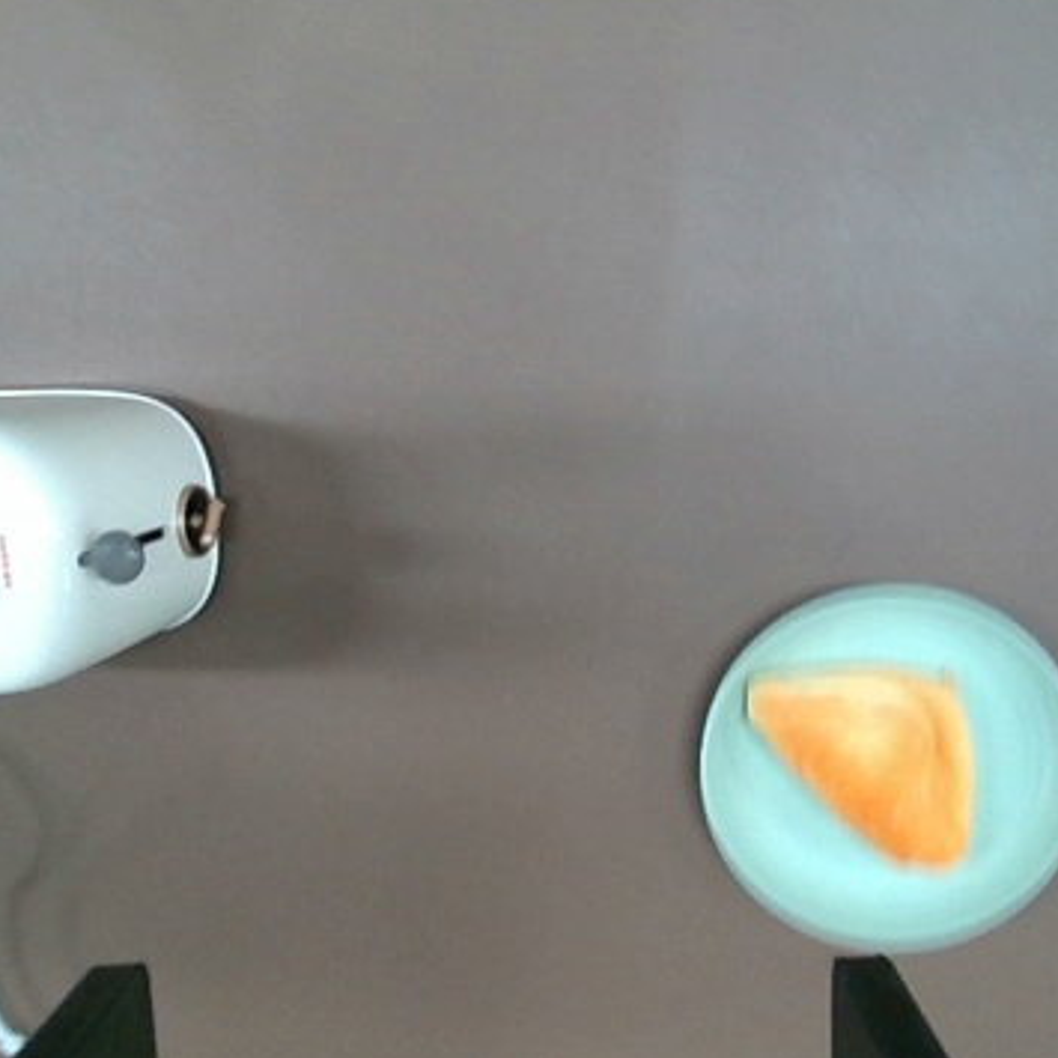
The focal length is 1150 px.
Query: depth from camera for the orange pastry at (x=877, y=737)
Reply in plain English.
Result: Measured from the camera, the orange pastry at (x=877, y=737) is 0.585 m away.
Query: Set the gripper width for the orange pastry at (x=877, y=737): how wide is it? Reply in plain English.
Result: The physical width of the orange pastry at (x=877, y=737) comes out to 0.096 m.
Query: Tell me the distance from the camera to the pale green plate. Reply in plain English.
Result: The range from the camera to the pale green plate is 0.633 m.
